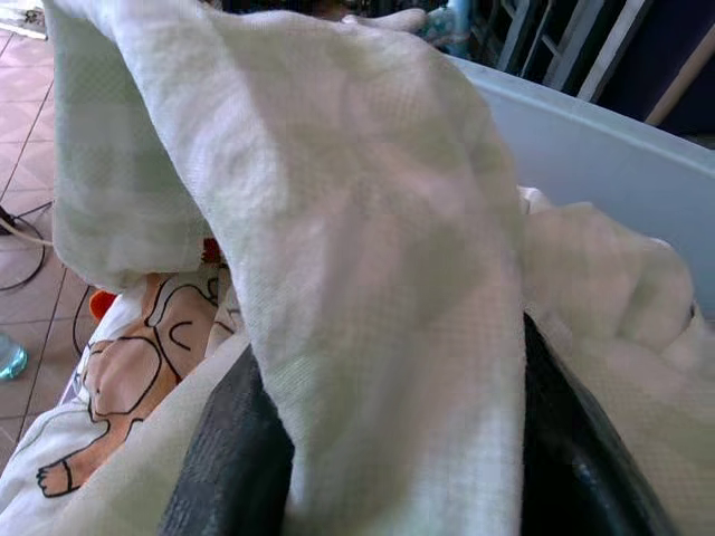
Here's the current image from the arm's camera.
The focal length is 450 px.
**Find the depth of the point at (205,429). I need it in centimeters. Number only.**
6.4

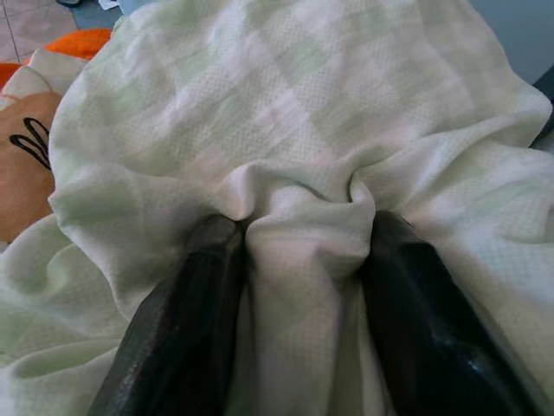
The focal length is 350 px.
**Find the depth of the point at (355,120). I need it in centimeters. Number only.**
10.1

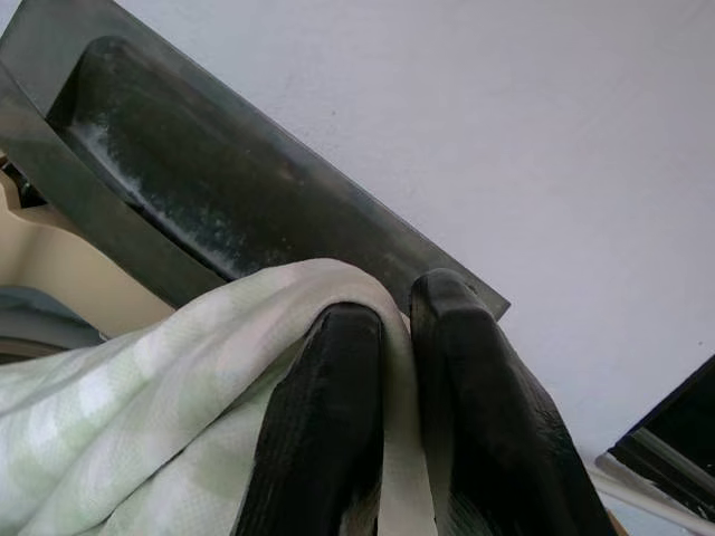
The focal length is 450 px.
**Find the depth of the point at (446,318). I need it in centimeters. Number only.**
7.4

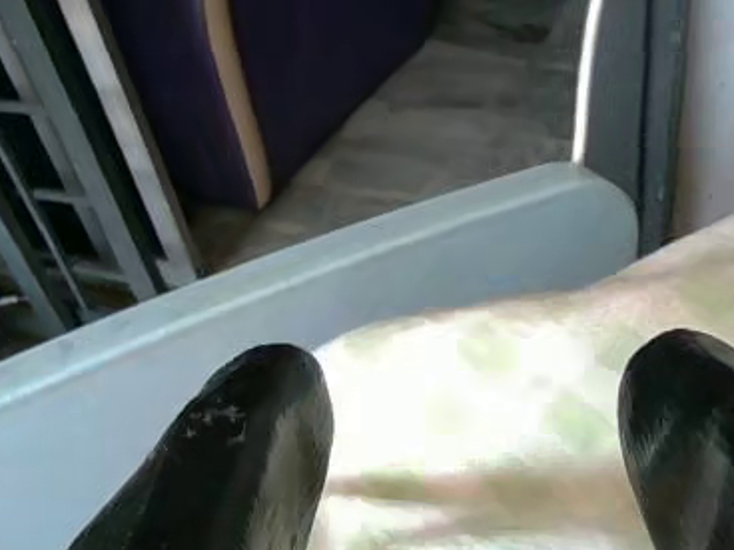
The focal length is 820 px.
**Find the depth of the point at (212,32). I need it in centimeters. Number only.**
122.7

